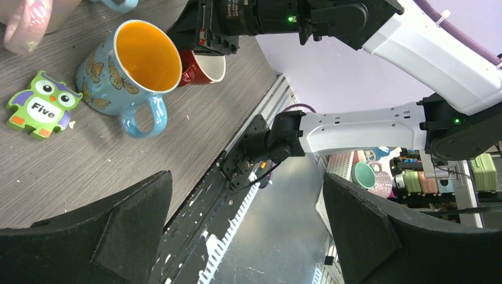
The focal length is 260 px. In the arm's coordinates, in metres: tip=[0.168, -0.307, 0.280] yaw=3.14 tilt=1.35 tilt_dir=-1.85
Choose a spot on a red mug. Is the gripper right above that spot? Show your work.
Red mug: at (198, 73)
Spot straight below the gripper: (78, 205)
Gap right in the picture ≈ 0.083 m
Gap up in the picture ≈ 0.187 m
Picture right, in the arm's axes = (cos(yaw), sin(yaw)) = (cos(3.14), sin(3.14)) = (-1.000, 0.002)
Picture up, in the arm's axes = (-sin(yaw), cos(yaw)) = (-0.002, -1.000)
Move = gap right × picture right + gap up × picture up = 0.083 × (-1.000, 0.002) + 0.187 × (-0.002, -1.000) = (-0.083, -0.187) m
New position = tip + move = (0.168, -0.307) + (-0.083, -0.187) = (0.085, -0.494) m
Length of the move = √((-0.083)² + (-0.187)²) = 0.205 m
Lined up (within 0.02 m)? 0.205 ≥ 0.02, so no
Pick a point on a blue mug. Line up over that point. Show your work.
Blue mug: at (145, 67)
Spot straight below the gripper: (78, 205)
Gap right in the picture ≈ 0.021 m
Gap up in the picture ≈ 0.177 m
Picture right, in the arm's axes = (cos(yaw), sin(yaw)) = (cos(3.14), sin(3.14)) = (-1.000, 0.002)
Picture up, in the arm's axes = (-sin(yaw), cos(yaw)) = (-0.002, -1.000)
Move = gap right × picture right + gap up × picture up = 0.021 × (-1.000, 0.002) + 0.177 × (-0.002, -1.000) = (-0.021, -0.177) m
New position = tip + move = (0.168, -0.307) + (-0.021, -0.177) = (0.147, -0.484) m
Length of the move = √((-0.021)² + (-0.177)²) = 0.178 m
Already lined up (within 0.02 m)? 0.178 ≥ 0.02, so no
